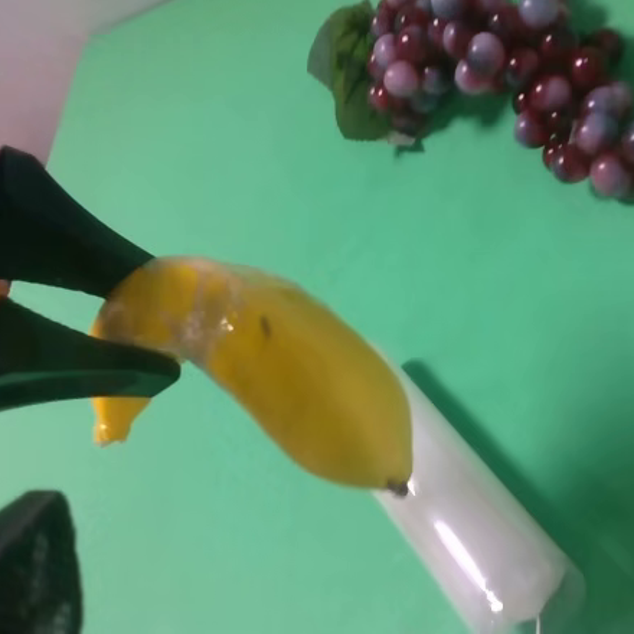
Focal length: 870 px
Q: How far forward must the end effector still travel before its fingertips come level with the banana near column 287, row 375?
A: Close to 8.8 cm.
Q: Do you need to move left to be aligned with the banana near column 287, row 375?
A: Yes
